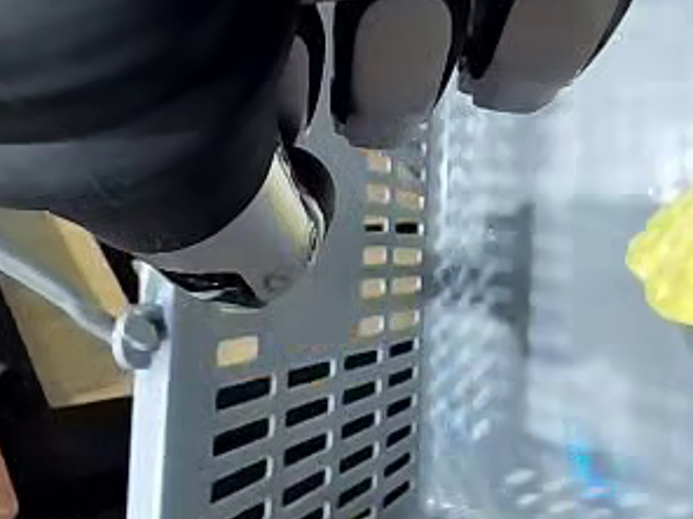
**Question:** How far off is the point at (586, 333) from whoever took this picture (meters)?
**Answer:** ~0.318 meters.

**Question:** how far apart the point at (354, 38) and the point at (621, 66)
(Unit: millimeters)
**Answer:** ~223 millimeters.

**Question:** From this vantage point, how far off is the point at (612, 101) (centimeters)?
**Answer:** ~28.8 centimeters.

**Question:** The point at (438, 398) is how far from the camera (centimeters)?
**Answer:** ~33.8 centimeters.

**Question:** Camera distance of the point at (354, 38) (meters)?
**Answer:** ~0.090 meters.

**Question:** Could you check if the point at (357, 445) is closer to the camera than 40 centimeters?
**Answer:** Yes.

